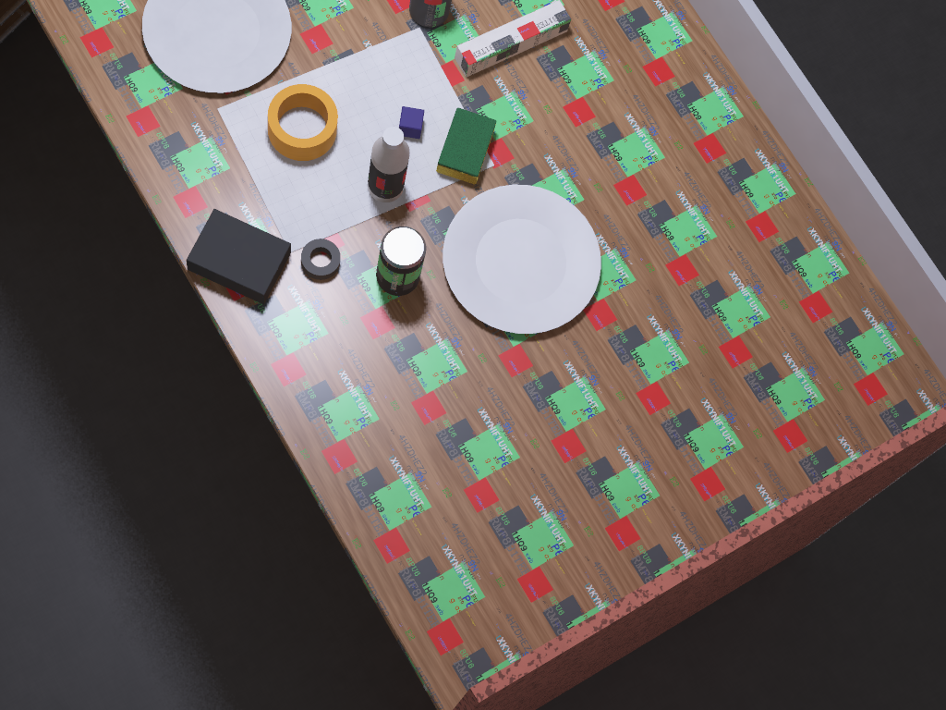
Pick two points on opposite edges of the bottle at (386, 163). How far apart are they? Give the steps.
True size: about 5.3 cm
Opposite edges: (371, 161), (406, 167)
Apparent size = sqrt((406 - 371)^2 + (167 - 161)^2) = 36 px
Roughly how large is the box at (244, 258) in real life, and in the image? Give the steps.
True size: about 13.1 cm
Opposite edges: (198, 237), (279, 274)
Apparent size = sqrt((279 - 198)^2 + (274 - 237)^2) = 89 px
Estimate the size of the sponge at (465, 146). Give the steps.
True size: about 10.7 cm
Opposite edges: (455, 178), (476, 114)
Apparent size = sqrt((476 - 455)^2 + (178 - 114)^2) = 67 px
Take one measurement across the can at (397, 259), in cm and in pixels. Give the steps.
True size: about 6.4 cm
Opposite edges: (379, 256), (422, 265)
Apparent size = sqrt((422 - 379)^2 + (265 - 256)^2) = 44 px
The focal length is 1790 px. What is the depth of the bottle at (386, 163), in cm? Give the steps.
Distance from the camera = focal length * true size / apparent size = 1790 * 5.3 / 36 = 263.5 cm
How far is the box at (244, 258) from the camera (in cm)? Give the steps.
Distance from the camera = focal length * true size / apparent size = 1790 * 13.1 / 89 = 263.5 cm
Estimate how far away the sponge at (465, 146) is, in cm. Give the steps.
Distance from the camera = focal length * true size / apparent size = 1790 * 10.7 / 67 = 285.9 cm
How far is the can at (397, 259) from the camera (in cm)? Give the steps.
Distance from the camera = focal length * true size / apparent size = 1790 * 6.4 / 44 = 260.4 cm
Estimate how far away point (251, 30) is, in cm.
278.8
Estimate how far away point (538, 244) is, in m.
2.729
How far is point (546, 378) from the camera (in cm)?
266.7
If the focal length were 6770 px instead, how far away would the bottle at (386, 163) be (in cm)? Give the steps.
Distance from the camera = focal length * true size / apparent size = 6770 * 5.3 / 36 = 996.7 cm
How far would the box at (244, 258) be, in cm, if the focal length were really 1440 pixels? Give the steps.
Distance from the camera = focal length * true size / apparent size = 1440 * 13.1 / 89 = 212.0 cm
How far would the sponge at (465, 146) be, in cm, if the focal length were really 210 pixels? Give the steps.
Distance from the camera = focal length * true size / apparent size = 210 * 10.7 / 67 = 33.5 cm
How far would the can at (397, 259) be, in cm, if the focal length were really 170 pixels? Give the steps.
Distance from the camera = focal length * true size / apparent size = 170 * 6.4 / 44 = 24.7 cm
